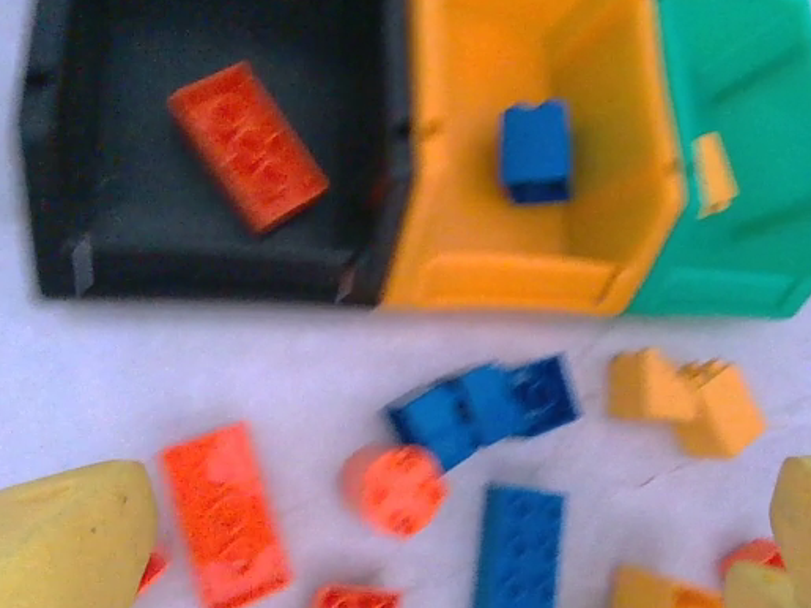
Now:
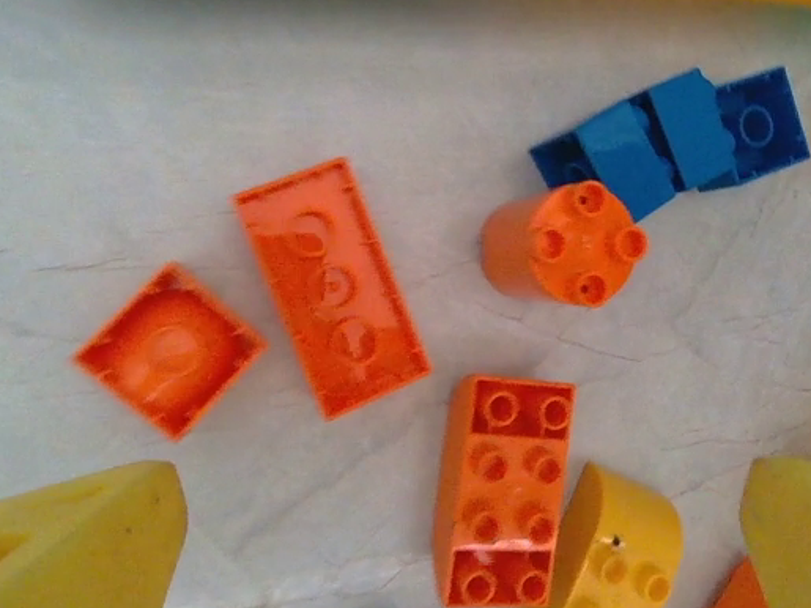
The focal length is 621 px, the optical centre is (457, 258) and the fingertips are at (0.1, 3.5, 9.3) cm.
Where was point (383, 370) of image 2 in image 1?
[256, 582]
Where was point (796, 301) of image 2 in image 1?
[584, 520]
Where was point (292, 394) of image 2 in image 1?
[186, 601]
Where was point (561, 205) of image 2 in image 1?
[386, 465]
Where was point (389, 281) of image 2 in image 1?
[267, 511]
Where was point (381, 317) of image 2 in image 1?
[258, 539]
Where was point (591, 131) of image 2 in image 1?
[417, 406]
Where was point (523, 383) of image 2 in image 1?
[360, 593]
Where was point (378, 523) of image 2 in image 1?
out of view
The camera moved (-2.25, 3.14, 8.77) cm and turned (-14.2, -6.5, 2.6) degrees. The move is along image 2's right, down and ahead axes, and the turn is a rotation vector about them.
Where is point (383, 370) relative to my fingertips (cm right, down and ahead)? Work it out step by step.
Match in image 1: (256, 582)
Lens distortion: small, but the shift is too small to rely on once the turn is undone
Estimated depth ≈ 17.0 cm
Right of the camera = (x - centre x) · depth / focal length = (383 - 457) · 17.0 / 621 = -2.0 cm
Down from the camera = (y - centre y) · depth / focal length = (370 - 258) · 17.0 / 621 = 3.1 cm
From the fingertips = (right, down, depth) - fingertips = (-2.0, 3.1, 17.0) - (0.1, 3.5, 9.3) = (-2.1, -0.4, 7.7) cm
Between the fingers? no
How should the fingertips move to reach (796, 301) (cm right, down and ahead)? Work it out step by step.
Match in image 1: (584, 520)
Lens distortion: small
Without the rotation = (584, 520) rotated by (14.2, 6.5, -2.6) degrees = (656, 350)
Disparity in x = 656 - 796 = -140 px
Pixels from centre = 656 - 457 = 199 px
Depth = (focal length · move right - pixels from centre · move ahead) / disparity = (621 · (-2.25) - 199 · 8.77) / (-140) = (-1397.25 - 1745.23) / (-140) = -3142.48 / (-140) = 22.4 cm
Right of the camera = (x - centre x) · depth / focal length = (796 - 457) · 22.4 / 621 = 12.2 cm
Down from the camera = (y - centre y) · depth / focal length = (301 - 258) · 22.4 / 621 = 1.6 cm
From the fingertips = (right, down, depth) - fingertips = (12.2, 1.6, 22.4) - (0.1, 3.5, 9.3) = (12.1, -1.9, 13.1) cm
Between the fingers? no
